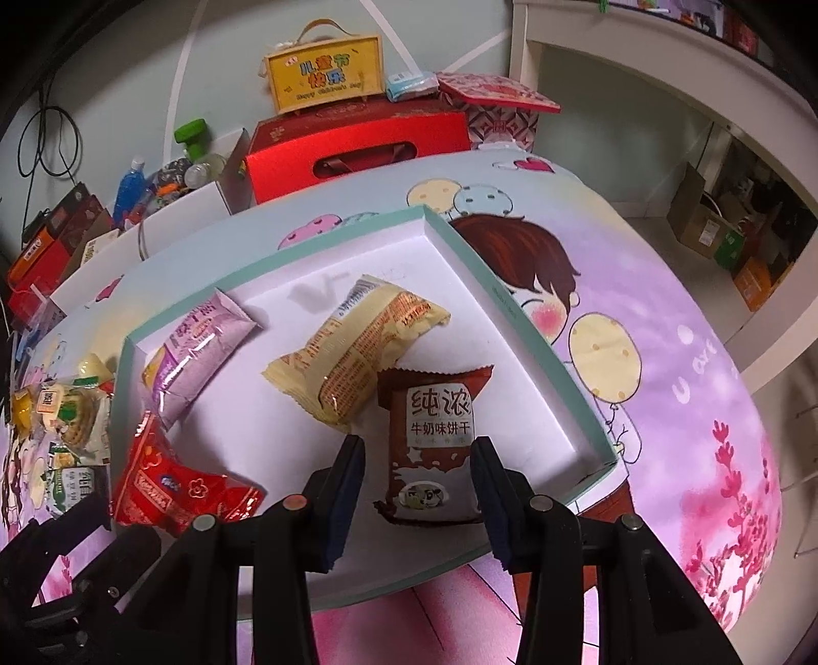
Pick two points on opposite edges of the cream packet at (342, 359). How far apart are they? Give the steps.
Actual size ~ 8.6 cm
Endpoints: (299, 404), (408, 291)
Size in pixels = sqrt((408 - 299)**2 + (404 - 291)**2) = 157 px
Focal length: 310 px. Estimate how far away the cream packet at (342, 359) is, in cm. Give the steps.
Depth = focal length * actual size / size in pixels = 310 * 8.6 / 157 = 17.0 cm
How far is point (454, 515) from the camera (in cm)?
12.4
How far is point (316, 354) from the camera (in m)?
0.15
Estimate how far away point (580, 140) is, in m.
0.69
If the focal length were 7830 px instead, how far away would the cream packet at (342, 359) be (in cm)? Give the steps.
Depth = focal length * actual size / size in pixels = 7830 * 8.6 / 157 = 428.9 cm
